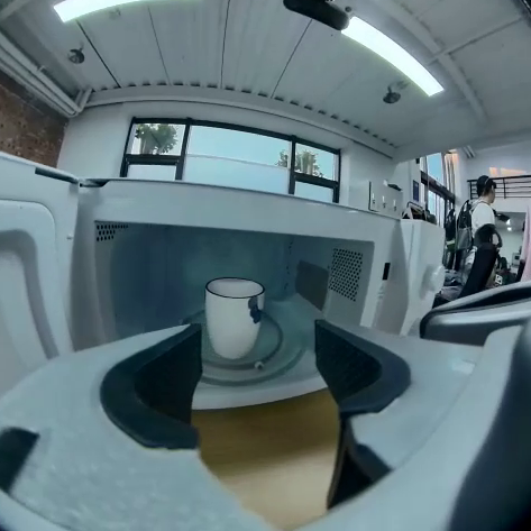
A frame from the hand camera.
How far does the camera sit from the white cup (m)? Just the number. 0.184
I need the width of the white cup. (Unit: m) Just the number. 0.072
